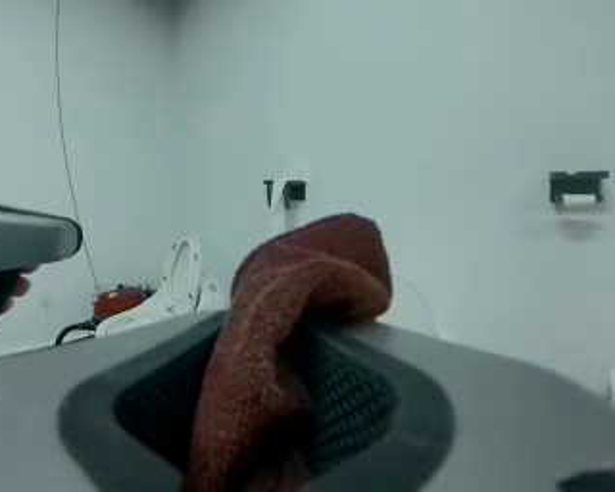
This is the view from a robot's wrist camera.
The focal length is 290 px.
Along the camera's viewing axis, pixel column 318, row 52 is 3.7 feet out.
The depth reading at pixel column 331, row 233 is 0.4 feet.
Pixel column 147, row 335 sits 0.3 feet from the camera.
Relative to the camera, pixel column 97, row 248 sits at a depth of 5.1 feet.
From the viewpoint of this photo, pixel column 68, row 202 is 4.4 feet away.
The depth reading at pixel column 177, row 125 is 5.8 feet.
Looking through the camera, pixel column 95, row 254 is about 5.0 feet away.
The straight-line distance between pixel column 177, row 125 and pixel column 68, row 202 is 2.9 feet.
